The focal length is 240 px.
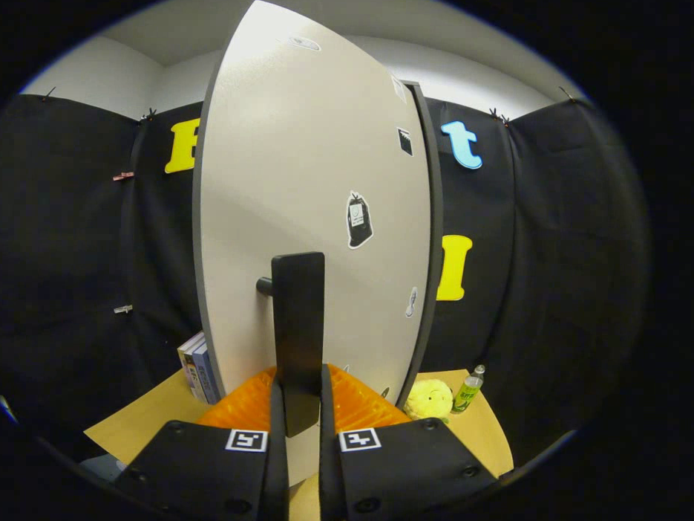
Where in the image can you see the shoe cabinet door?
(299, 183)

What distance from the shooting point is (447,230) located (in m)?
0.905

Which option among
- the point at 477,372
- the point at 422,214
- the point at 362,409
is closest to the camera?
the point at 362,409

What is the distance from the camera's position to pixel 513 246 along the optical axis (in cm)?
92.3

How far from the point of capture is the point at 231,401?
0.272 feet

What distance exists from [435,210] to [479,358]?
1080 millimetres

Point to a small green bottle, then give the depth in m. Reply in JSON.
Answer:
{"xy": [468, 389], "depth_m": 0.529}

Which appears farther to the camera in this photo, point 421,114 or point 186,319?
point 186,319

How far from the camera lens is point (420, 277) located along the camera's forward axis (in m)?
0.350

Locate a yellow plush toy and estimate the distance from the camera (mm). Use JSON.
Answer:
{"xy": [429, 399], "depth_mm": 548}

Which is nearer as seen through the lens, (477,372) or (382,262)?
(382,262)

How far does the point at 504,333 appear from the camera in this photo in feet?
3.036

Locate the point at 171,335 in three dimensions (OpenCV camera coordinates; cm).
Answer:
(-78.6, 39.8, 85.1)

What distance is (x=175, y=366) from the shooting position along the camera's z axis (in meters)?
0.858

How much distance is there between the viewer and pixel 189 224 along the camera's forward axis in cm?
81.7

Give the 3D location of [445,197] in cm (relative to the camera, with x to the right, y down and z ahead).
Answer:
(40.0, -28.4, 88.5)

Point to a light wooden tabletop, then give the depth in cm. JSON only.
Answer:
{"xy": [151, 418], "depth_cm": 37.2}

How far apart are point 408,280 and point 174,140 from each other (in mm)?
1126

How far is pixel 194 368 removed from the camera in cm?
49.3

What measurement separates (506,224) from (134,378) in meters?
1.938

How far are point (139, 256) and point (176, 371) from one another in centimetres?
67.4

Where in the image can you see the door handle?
(298, 325)
